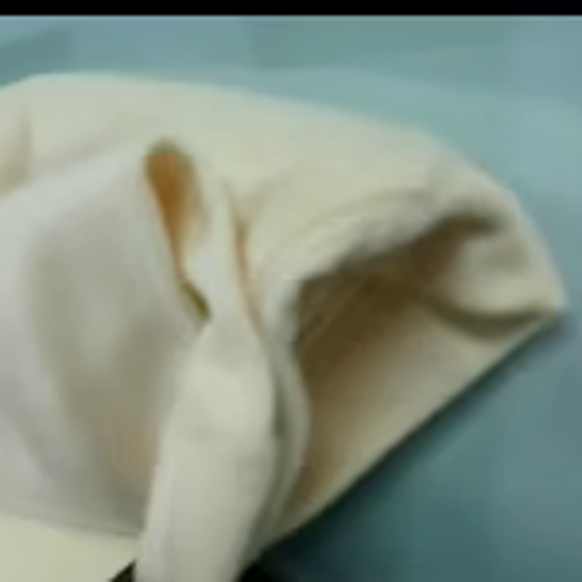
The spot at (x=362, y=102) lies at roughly 13.0 cm from the camera.
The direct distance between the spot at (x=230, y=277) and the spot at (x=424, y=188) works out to 3.1 cm.
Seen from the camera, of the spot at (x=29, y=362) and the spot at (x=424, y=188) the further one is the spot at (x=29, y=362).
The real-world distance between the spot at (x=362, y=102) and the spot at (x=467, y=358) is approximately 3.9 cm.
